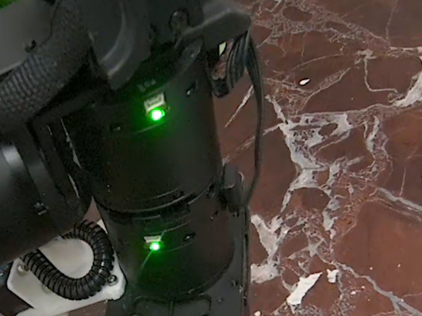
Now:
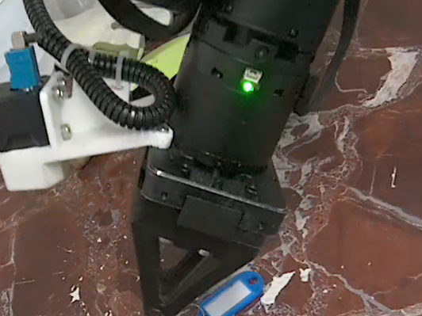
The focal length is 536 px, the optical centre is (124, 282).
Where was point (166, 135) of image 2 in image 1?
moved
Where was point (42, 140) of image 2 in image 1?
hidden
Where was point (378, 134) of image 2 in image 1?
[409, 134]
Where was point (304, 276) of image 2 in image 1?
[331, 276]
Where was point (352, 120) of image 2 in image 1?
[382, 120]
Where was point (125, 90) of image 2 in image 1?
moved
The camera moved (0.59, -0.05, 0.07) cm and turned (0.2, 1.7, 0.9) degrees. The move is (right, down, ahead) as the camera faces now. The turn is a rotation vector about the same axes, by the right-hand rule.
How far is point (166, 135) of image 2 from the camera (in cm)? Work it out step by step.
Same point in image 1: it moved, so can't triangulate
Depth ≈ 24.0 cm
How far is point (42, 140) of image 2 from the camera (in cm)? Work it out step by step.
Same point in image 1: hidden, so can't triangulate
Depth ≈ 25.7 cm
